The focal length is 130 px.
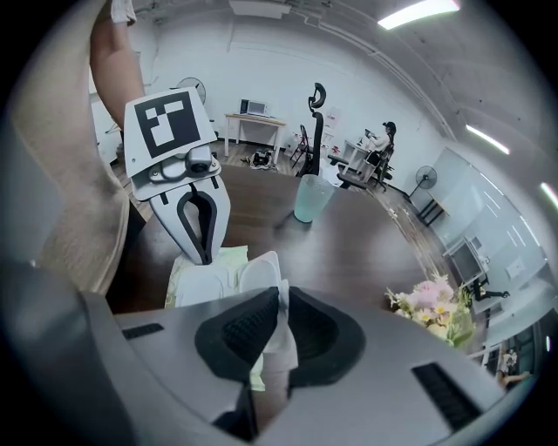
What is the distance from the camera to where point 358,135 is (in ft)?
8.713

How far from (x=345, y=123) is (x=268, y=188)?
344.4 centimetres

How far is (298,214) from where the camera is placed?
32.6 cm

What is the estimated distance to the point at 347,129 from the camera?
2.587 meters

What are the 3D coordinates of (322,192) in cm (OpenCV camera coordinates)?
(8.3, -6.6, 26.5)

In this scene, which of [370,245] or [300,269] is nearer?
[300,269]

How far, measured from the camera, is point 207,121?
0.102m

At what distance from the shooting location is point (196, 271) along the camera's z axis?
13.9cm

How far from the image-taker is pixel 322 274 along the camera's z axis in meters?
0.241

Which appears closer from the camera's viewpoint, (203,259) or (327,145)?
(203,259)

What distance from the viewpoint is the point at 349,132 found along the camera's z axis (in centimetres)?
264.2

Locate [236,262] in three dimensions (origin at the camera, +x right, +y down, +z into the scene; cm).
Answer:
(-6.0, 5.1, 16.3)

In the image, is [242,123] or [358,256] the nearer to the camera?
[358,256]

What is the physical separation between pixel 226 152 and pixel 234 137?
88.0cm

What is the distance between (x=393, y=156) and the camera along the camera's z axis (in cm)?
290.4

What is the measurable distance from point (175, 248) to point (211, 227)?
4.84 inches

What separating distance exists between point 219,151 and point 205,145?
2.873m

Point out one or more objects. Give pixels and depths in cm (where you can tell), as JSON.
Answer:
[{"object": "lid", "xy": [262, 273]}, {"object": "pack", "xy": [180, 277], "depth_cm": 12.8}]
